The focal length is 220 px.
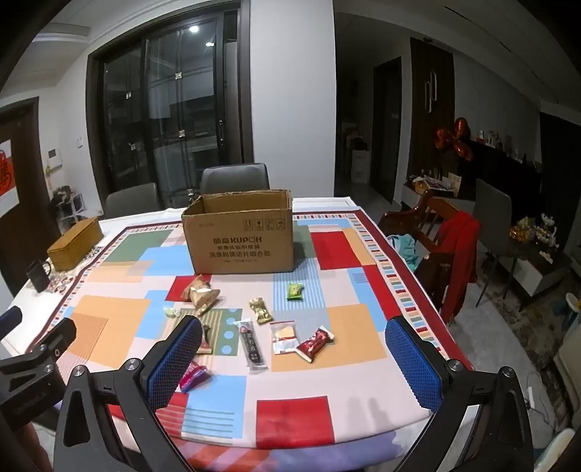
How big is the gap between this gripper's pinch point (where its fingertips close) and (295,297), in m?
0.312

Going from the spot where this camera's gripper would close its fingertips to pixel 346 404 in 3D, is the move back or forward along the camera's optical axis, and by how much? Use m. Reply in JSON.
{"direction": "forward", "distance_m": 0.118}

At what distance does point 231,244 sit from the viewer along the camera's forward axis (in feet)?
1.489

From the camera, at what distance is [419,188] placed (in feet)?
6.876

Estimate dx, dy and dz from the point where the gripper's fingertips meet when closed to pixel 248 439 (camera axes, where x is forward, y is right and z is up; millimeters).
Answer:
(75, -59, -204)

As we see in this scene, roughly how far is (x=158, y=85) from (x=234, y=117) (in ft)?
2.519

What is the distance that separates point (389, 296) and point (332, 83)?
1507 mm

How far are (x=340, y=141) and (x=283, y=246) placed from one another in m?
3.847

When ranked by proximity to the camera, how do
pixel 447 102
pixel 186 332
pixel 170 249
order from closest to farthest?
pixel 186 332
pixel 170 249
pixel 447 102

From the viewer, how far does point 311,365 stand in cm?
31.0

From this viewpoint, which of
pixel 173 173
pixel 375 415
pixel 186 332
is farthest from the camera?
pixel 173 173

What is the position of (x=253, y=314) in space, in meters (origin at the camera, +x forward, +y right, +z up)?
(0.400, -0.075, -0.120)

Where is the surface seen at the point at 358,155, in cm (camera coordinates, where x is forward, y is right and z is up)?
(337.4, 107.0, 155.9)

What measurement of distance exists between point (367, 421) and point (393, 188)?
3.064m

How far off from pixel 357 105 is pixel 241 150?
2.994m

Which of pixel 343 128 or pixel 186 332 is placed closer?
pixel 186 332

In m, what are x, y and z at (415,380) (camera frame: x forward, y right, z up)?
(0.070, 0.049, -0.053)

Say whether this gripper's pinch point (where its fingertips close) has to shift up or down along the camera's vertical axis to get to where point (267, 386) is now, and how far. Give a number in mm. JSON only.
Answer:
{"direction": "down", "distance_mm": 159}

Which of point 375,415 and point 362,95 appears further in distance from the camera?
point 362,95

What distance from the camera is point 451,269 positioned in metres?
0.626

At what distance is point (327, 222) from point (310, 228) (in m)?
0.074

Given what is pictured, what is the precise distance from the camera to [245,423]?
22.5 centimetres

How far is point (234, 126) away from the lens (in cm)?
144.6

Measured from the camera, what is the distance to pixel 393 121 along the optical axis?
250.2 centimetres

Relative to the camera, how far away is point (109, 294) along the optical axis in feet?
1.389

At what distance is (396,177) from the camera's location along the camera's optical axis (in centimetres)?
265.0
